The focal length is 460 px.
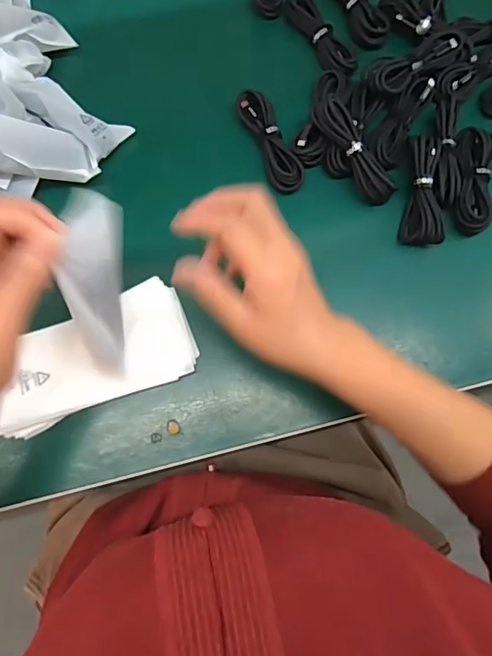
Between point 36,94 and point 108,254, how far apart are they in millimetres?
221

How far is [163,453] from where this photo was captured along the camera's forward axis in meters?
0.389

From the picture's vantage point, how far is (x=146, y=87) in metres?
0.461

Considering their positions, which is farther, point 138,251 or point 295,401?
point 138,251

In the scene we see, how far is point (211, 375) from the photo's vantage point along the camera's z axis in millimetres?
403

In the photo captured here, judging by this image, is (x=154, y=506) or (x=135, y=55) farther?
(x=135, y=55)

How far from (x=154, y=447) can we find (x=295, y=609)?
0.192 m

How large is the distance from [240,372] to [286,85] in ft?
1.010

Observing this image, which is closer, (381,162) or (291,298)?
(291,298)

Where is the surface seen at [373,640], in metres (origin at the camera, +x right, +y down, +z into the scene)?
(0.054, 0.132, 0.210)

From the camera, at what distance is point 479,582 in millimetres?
248

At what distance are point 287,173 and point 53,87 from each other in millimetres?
245

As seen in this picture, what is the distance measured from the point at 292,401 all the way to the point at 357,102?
303 millimetres

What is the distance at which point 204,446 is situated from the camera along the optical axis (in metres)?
0.391

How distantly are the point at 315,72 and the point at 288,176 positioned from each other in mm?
134

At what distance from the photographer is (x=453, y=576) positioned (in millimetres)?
247

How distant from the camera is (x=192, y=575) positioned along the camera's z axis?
0.795 feet

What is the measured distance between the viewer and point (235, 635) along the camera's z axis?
0.724ft

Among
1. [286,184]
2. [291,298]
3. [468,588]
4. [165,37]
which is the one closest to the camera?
[468,588]

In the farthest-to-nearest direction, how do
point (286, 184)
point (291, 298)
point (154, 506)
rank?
point (286, 184)
point (154, 506)
point (291, 298)

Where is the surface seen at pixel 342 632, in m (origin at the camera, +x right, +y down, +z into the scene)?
(0.042, 0.133, 0.216)

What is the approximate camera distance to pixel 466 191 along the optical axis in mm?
431

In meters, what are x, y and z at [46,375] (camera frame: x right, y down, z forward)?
(-0.170, 0.039, 0.387)
